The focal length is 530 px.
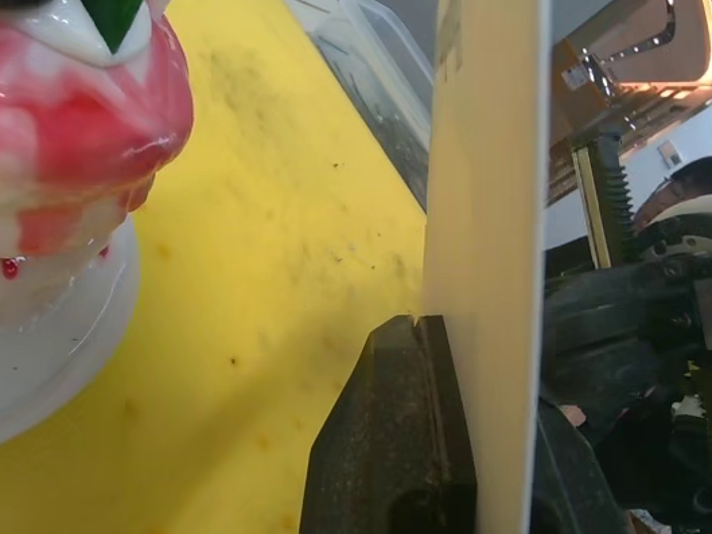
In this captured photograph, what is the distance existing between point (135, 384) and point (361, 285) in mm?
150

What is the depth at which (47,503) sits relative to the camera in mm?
119

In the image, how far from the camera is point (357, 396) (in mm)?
67

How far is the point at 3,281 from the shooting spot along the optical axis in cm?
10.2

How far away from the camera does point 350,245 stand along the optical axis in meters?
0.300

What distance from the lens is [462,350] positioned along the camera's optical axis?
66mm

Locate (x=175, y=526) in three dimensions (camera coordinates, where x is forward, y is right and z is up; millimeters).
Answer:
(136, -46, -67)

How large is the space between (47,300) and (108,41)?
0.200ft

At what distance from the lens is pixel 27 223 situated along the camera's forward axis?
94 millimetres

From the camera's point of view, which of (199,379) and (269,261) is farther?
(269,261)

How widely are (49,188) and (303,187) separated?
208mm

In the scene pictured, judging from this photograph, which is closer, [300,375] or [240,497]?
[240,497]

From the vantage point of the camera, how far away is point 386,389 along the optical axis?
6.6 centimetres

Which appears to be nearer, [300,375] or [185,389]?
[185,389]

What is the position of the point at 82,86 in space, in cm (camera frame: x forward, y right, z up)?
(9.1, -4.5, 3.0)

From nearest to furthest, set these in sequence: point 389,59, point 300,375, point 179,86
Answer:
point 179,86 → point 300,375 → point 389,59

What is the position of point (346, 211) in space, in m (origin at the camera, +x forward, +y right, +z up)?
(0.319, -0.005, 0.033)

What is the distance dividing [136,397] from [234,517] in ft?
0.144

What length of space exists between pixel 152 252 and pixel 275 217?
0.268 feet

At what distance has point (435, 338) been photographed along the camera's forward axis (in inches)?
2.94

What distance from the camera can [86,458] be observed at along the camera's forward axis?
0.426ft

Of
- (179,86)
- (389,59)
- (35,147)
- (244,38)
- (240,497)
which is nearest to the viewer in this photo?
(35,147)

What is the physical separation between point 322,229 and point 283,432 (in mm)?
128
